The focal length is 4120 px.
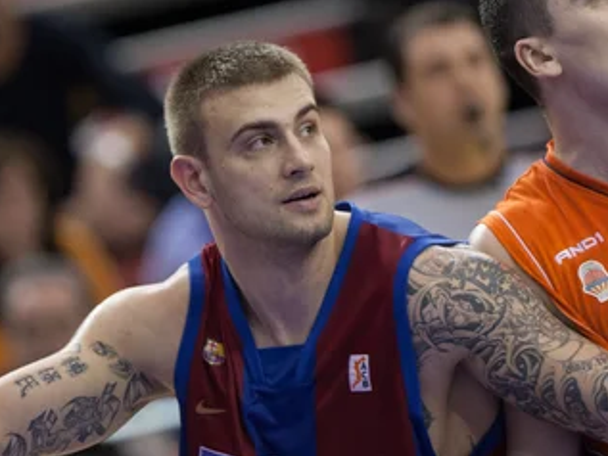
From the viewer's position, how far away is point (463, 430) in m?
8.79

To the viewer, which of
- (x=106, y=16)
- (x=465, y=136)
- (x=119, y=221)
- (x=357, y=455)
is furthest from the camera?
(x=106, y=16)

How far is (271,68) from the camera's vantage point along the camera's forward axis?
887 cm

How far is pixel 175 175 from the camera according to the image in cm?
904

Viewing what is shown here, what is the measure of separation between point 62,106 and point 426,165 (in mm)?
3939

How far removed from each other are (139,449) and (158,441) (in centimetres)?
10

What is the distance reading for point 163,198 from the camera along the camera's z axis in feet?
54.0

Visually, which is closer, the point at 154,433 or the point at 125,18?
the point at 154,433

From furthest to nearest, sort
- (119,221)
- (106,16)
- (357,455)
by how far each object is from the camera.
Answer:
(106,16) > (119,221) > (357,455)

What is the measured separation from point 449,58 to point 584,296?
4.75 meters

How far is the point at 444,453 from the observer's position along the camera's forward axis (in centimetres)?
872

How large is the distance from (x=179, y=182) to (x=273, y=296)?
352 millimetres

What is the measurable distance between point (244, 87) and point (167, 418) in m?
4.57

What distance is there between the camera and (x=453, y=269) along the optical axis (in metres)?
8.59

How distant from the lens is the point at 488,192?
42.8 ft

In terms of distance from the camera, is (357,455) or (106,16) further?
(106,16)

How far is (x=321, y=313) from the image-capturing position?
8.89 metres

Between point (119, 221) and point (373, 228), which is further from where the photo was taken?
point (119, 221)

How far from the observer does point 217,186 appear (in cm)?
887

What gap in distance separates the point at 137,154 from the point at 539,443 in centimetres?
798

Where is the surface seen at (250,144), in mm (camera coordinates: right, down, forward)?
(-114, -177, 8750)

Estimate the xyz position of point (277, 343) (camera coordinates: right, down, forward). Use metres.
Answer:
(-0.06, 0.25, 8.98)

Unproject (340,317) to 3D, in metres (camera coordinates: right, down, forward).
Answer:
(0.08, 0.19, 8.84)
